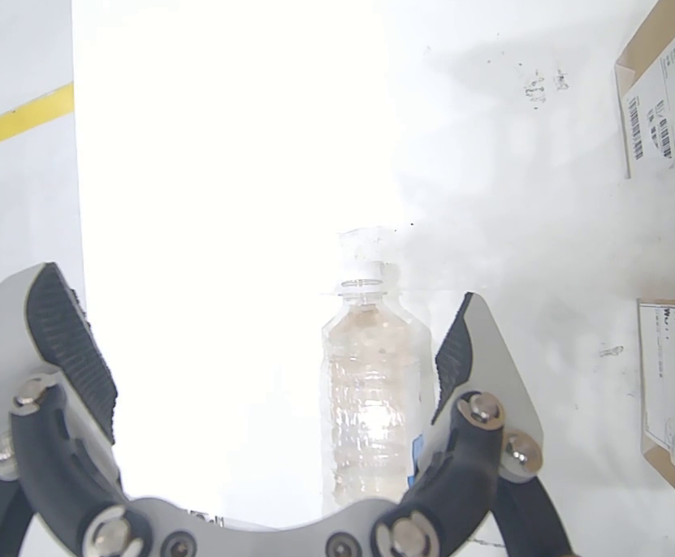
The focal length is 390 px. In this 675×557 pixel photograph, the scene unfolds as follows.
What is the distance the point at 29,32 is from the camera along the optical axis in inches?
45.23

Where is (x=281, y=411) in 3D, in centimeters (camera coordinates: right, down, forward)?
(-4.4, 10.6, 30.9)

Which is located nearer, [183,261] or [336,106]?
[336,106]

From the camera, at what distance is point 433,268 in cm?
27.9

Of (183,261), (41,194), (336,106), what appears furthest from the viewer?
(41,194)

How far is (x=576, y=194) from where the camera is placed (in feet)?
0.85

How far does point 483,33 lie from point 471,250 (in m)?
0.14

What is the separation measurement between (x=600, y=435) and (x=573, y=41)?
0.24m

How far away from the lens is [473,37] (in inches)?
10.54

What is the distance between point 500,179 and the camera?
26.7 cm

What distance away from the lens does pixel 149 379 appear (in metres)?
0.34

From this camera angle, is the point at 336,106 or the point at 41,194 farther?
the point at 41,194

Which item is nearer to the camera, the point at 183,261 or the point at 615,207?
the point at 615,207

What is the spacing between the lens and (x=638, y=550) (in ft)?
0.83

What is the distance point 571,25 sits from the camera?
0.834 feet

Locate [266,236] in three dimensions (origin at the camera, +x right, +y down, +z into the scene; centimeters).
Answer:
(-5.7, -3.4, 30.8)

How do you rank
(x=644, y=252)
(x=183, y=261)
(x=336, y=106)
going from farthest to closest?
(x=183, y=261)
(x=336, y=106)
(x=644, y=252)

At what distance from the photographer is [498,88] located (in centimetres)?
26.6

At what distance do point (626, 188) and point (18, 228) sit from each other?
5.209 ft

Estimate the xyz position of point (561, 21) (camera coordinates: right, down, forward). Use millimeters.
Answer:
(139, -159, 256)

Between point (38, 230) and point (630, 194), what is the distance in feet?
4.88

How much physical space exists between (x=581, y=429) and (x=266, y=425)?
0.705ft

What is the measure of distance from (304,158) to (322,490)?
257mm
